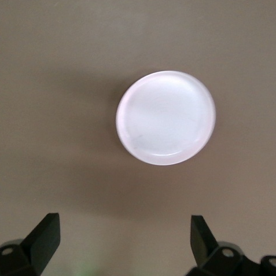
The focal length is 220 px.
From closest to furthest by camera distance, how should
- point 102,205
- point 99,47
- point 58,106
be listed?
1. point 99,47
2. point 58,106
3. point 102,205

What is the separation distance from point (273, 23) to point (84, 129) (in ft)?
1.292

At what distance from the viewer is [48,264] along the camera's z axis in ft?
1.853

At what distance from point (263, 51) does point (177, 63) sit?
159 millimetres

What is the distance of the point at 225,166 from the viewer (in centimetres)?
48.3

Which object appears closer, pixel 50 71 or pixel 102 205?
pixel 50 71

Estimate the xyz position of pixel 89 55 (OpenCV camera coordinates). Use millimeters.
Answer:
(-86, -145, 396)

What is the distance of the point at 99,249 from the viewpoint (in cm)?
55.3

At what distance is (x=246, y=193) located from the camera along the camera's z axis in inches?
20.08

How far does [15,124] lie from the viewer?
0.435 metres

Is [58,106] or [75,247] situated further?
[75,247]

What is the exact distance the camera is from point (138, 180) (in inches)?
19.16

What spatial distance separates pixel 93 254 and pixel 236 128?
454 mm

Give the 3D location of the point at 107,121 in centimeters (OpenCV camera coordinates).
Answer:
(-5.9, -3.3, 43.9)

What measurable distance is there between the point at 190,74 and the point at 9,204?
1.556ft

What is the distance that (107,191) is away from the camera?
0.494 m

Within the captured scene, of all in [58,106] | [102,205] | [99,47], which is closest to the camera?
[99,47]

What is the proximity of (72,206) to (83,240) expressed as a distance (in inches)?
3.93

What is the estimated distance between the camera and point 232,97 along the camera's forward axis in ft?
1.412

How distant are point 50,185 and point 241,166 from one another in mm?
418

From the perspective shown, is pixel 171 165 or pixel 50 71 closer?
pixel 50 71

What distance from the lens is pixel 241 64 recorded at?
40.9cm

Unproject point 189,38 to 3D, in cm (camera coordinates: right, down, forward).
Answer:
(9.1, -17.5, 39.1)
